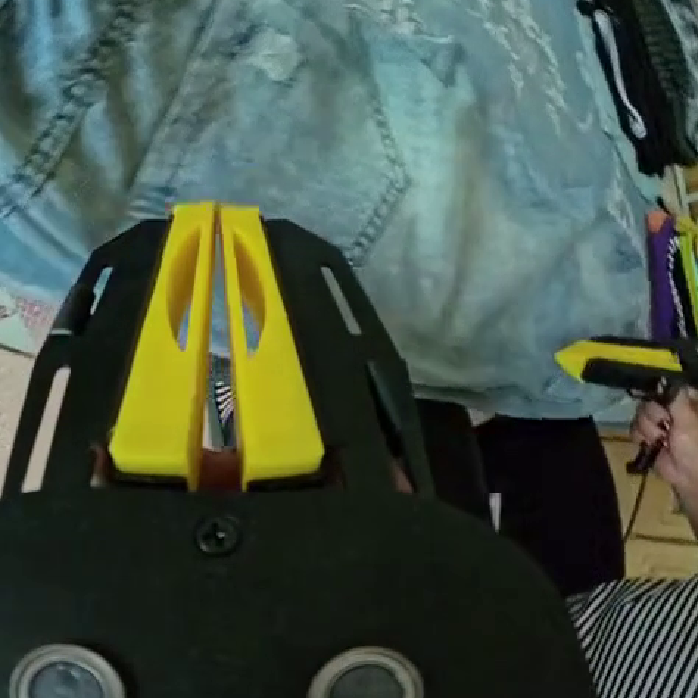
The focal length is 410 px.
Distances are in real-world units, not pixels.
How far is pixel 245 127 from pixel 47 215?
14.5 centimetres

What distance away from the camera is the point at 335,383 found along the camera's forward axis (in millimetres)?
82

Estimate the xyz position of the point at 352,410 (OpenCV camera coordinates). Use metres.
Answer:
(0.001, 0.011, 0.079)

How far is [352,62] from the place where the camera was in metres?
0.312

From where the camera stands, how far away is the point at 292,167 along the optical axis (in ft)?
0.904

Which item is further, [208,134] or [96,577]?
[208,134]

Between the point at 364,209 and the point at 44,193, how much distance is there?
0.764 feet

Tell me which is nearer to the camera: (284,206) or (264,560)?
(264,560)

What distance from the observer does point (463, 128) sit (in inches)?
16.49

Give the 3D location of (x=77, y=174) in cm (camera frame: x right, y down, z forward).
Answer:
(-14.0, -8.7, 16.9)

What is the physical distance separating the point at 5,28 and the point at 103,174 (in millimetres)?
104

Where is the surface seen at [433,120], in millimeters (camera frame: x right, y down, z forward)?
(98, -220, 379)

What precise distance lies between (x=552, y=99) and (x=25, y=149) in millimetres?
814

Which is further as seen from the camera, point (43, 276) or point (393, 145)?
point (393, 145)

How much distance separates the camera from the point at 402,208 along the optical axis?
1.133ft

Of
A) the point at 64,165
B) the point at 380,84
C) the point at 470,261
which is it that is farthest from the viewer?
the point at 470,261

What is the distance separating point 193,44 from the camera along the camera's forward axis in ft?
0.645

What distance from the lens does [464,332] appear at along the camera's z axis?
0.419 metres

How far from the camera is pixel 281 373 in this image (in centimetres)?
8.0

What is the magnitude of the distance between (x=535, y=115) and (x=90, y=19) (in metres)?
0.647

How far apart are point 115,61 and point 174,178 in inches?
3.16

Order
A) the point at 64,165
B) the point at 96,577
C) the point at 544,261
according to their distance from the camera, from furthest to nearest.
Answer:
the point at 544,261, the point at 64,165, the point at 96,577

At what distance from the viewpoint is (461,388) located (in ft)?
1.399
